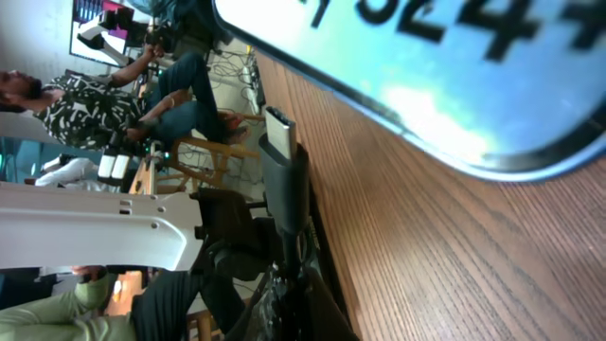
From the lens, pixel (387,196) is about thirteen inches away.
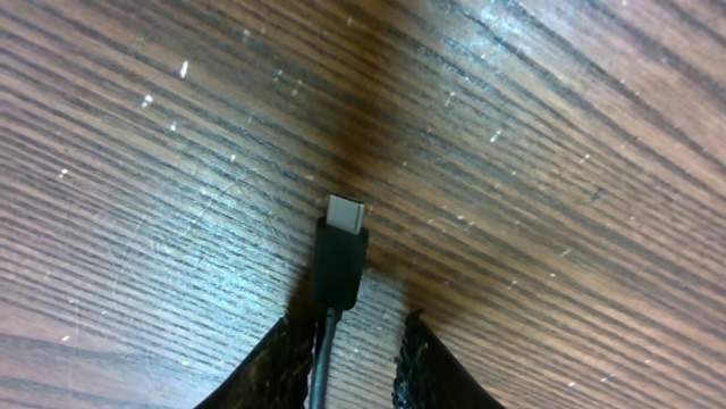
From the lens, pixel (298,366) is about three inches away.
